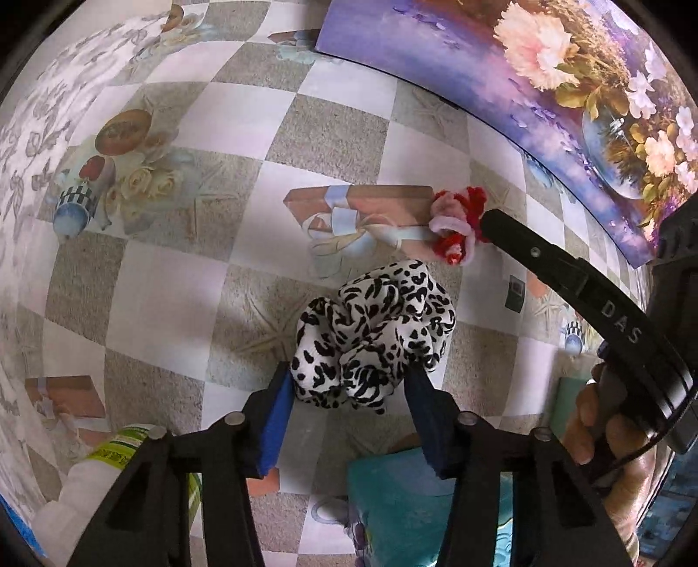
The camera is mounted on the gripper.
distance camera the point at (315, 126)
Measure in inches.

5.5 inches.

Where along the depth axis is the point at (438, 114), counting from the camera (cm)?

It's about 16.4 centimetres away.

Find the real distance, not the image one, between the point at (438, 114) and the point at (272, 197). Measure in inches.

Roughly 5.8 inches.

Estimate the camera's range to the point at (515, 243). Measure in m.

About 0.119 metres.

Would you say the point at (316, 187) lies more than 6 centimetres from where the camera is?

Yes.

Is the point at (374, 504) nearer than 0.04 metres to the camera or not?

No.

